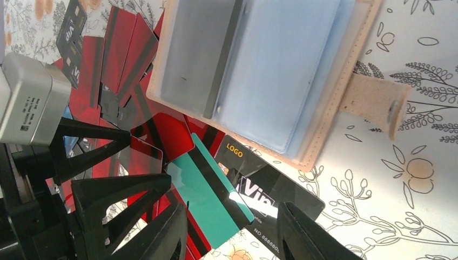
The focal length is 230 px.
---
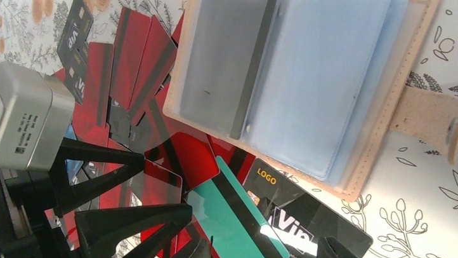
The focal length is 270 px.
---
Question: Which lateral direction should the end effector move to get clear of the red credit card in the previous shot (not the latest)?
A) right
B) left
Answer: A) right

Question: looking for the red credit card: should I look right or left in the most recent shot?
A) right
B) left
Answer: B) left

